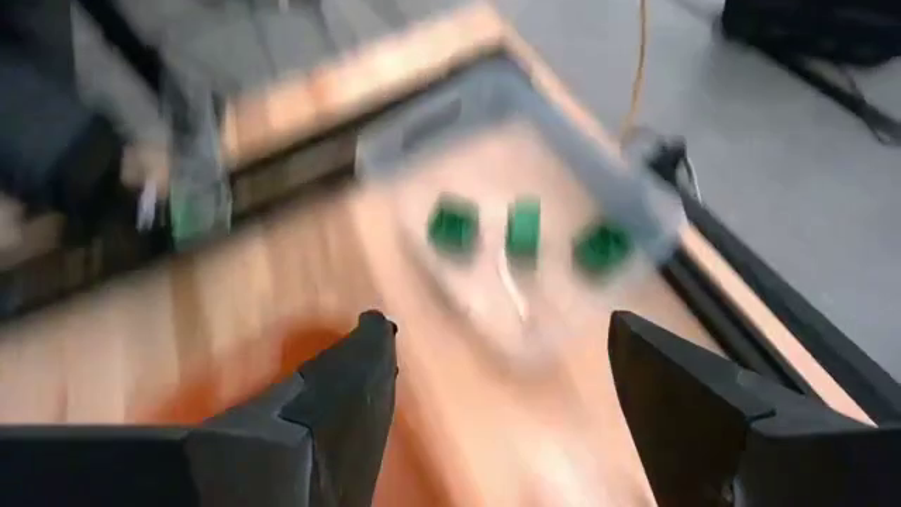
The small green brick located at (524, 216): still ahead of the fingertips after they advance 110 mm in the direction they face?
yes
From the tips of the fingers, how far forward along the approach axis is the green block located at (455, 213)?
About 250 mm along the axis.
Give me the side offset to the green block located at (455, 213), measured from the fingertips.
It's 12 mm left.
Tell me the sideways offset of the small green brick located at (524, 216) relative to the end effector.
About 39 mm right.
